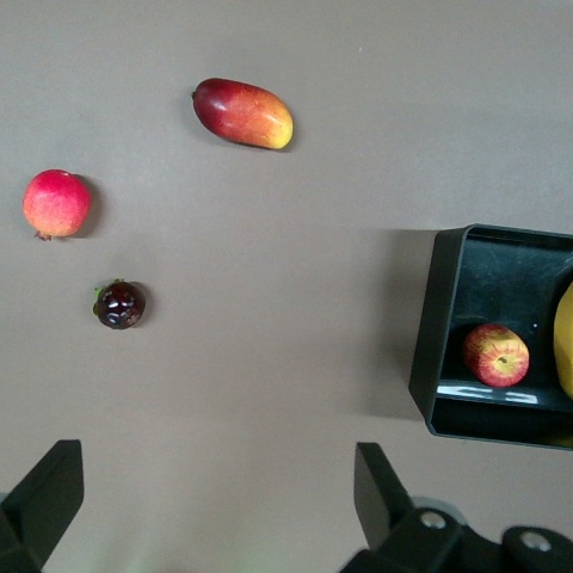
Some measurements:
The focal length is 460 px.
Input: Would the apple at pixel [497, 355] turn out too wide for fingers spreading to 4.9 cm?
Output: yes
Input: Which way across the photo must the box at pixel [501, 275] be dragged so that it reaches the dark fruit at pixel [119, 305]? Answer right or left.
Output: left
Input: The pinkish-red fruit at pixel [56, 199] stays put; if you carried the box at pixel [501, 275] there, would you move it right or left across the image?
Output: left
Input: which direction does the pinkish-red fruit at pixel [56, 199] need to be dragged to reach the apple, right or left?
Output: right
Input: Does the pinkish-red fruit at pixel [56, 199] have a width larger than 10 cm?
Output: no
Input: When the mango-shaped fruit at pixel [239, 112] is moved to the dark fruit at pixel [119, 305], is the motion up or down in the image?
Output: down
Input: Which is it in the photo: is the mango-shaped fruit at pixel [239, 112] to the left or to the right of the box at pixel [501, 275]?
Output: left
